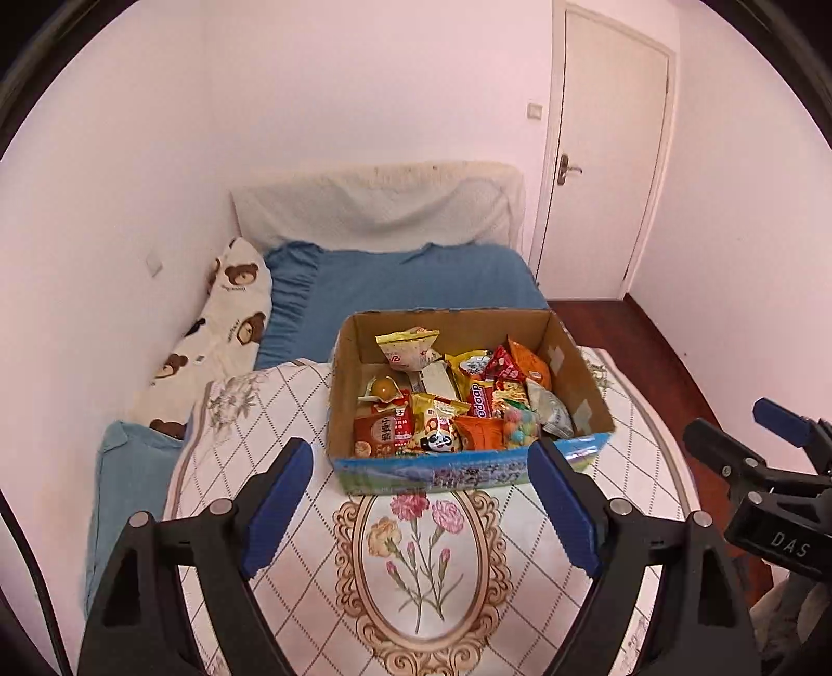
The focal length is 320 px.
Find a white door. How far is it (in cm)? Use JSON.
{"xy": [609, 151], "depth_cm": 136.3}
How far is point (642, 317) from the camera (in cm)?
195.9
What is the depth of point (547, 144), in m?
1.37
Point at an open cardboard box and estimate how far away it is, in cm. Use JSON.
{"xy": [577, 375], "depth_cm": 42.2}
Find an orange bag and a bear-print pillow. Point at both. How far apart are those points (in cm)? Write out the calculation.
Orange bag: at (531, 364), depth ≈ 49.0 cm
Bear-print pillow: at (229, 323), depth ≈ 112.0 cm
Difference across the image ≈ 94.7 cm
Depth difference = 112.0 - 49.0 = 63.0 cm
Distance = √(difference across the image² + depth difference²) = √(94.7² + 63.0²) = 113.7 cm
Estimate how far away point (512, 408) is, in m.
0.39
